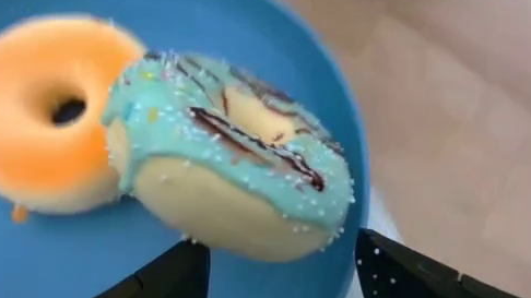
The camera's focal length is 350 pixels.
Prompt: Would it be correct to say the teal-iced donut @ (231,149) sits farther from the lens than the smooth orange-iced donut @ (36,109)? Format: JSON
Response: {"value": "no"}

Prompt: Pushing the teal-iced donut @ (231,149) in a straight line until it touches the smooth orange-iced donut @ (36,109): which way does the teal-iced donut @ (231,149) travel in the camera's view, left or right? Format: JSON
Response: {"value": "left"}

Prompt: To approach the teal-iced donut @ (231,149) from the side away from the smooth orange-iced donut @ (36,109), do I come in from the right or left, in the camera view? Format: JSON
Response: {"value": "right"}

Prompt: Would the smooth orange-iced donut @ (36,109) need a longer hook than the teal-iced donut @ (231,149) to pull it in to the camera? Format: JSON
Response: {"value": "yes"}

